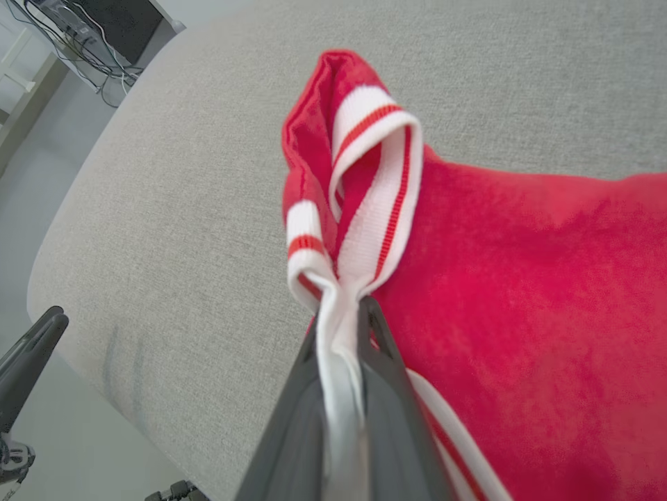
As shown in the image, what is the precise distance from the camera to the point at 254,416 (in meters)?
0.208

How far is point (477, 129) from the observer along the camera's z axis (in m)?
0.214

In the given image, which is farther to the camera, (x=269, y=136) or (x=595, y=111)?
(x=269, y=136)

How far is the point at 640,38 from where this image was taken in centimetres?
18.8

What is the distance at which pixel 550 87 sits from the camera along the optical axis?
202 millimetres

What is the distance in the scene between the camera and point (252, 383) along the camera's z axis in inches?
8.38

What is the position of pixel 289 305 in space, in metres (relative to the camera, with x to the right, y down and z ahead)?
(-0.028, 0.035, 0.218)

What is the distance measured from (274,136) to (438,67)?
13.3cm

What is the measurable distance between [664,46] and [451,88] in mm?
121

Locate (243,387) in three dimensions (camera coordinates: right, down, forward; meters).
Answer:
(-0.056, 0.085, 0.214)

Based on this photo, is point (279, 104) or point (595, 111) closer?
point (595, 111)

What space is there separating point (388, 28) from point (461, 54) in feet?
0.266

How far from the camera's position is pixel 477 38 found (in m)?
0.242

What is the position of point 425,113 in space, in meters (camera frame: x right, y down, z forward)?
(0.064, -0.096, 0.236)

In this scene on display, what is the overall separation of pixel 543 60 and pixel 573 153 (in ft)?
0.248

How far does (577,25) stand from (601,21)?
14 millimetres

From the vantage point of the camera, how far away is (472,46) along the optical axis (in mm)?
242

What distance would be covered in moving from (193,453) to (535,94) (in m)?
0.319

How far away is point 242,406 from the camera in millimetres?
213

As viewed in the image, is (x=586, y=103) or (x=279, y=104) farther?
(x=279, y=104)

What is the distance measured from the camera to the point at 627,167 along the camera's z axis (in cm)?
16.7
